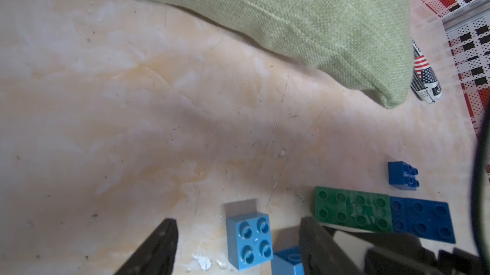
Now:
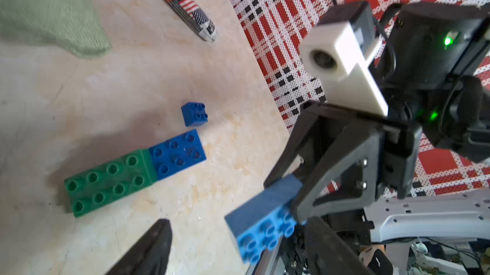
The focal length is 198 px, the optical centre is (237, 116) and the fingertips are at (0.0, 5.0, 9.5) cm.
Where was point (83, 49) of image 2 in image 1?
[392, 101]
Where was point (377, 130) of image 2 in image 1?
out of view
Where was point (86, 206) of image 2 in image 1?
[328, 217]
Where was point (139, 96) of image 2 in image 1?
[360, 138]
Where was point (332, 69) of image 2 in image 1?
out of view
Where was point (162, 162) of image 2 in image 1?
[399, 217]
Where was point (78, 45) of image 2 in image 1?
[392, 98]
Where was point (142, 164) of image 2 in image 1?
[387, 210]
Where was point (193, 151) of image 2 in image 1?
[441, 226]
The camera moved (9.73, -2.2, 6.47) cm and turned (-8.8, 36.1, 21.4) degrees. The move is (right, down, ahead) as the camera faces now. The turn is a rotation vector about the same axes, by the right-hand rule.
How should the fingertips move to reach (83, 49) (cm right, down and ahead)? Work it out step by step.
Same point in image 1: (392, 101)
Lens distortion: small
Corrected for the turn = (392, 101) rotated by (8.8, -36.1, -21.4) degrees = (230, 51)
Shift in x = 230 − 83 = 147 px
Pixels from centre = 230 − 237 = -7 px
Depth = (focal length × move right − pixels from centre × move ahead) ÷ shift = (198 × 9.73 − (-7) × 6.47) ÷ 147 = (1926.54 − (-45.29)) ÷ 147 = 1971.83 ÷ 147 = 13.4 cm
Right of the camera ≈ -10.4 cm
Down from the camera ≈ -4.3 cm
Offset = (right, down, depth) − fingertips = (-10.4, -4.3, 13.4) − (0.0, 5.0, 9.5) = (-10.4, -9.3, 3.9) cm
Is that point where the fingertips would close? no
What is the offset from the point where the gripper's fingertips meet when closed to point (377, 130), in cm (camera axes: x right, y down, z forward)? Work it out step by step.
Same point in image 1: out of view, so can't triangulate
Depth ≈ 14.4 cm
Right of the camera = (x − centre x) × depth ÷ focal length = (377 − 237) × 14.4 ÷ 198 = 10.2 cm
Down from the camera = (y − centre y) × depth ÷ focal length = (130 − 116) × 14.4 ÷ 198 = 1.0 cm
Offset = (right, down, depth) − fingertips = (10.2, 1.0, 14.4) − (0.0, 5.0, 9.5) = (10.2, -4.0, 4.9) cm
Is that point where the fingertips would close? no
